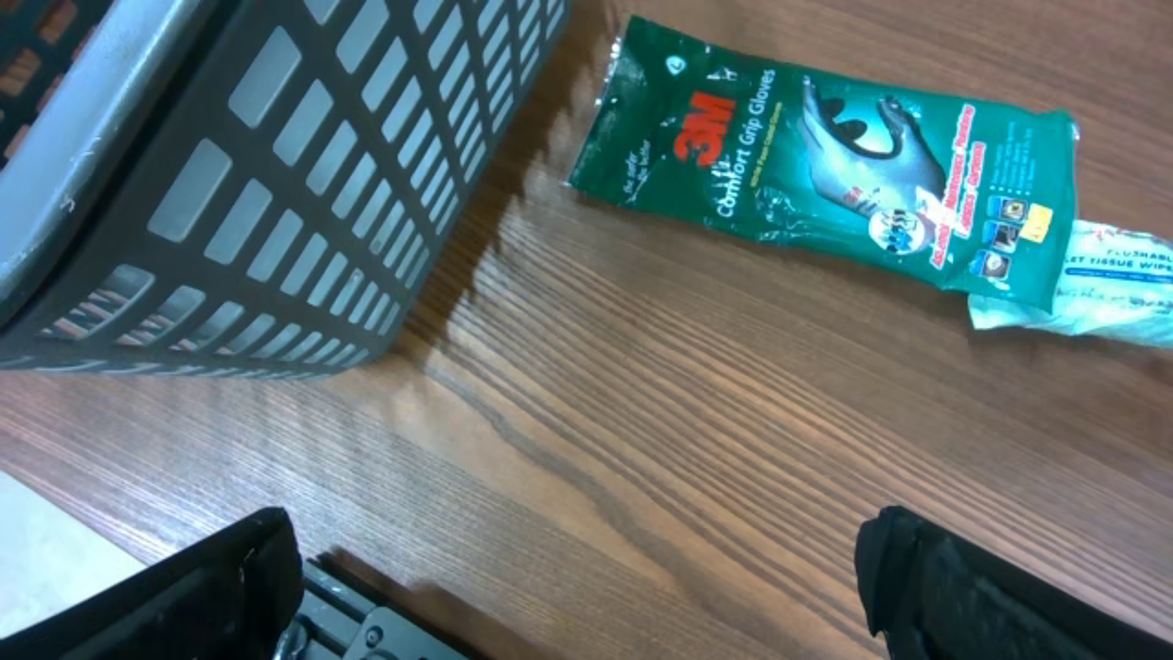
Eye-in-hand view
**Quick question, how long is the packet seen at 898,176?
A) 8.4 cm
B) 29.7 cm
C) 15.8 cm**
B

